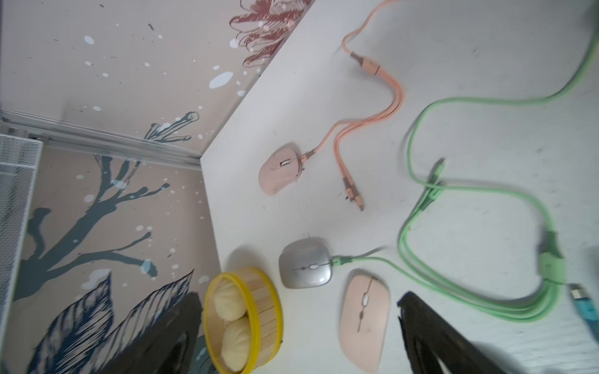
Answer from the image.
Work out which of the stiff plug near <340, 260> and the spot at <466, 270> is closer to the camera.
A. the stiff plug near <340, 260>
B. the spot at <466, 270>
B. the spot at <466, 270>
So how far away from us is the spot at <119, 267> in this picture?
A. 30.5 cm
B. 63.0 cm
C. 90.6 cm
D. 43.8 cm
D. 43.8 cm
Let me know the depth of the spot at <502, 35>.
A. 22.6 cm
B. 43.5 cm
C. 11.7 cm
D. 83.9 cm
A. 22.6 cm
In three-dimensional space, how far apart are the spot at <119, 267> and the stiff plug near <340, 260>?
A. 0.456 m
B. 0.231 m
A. 0.456 m
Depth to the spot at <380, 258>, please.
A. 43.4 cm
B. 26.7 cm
B. 26.7 cm
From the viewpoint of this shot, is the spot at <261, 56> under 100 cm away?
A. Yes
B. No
A. Yes
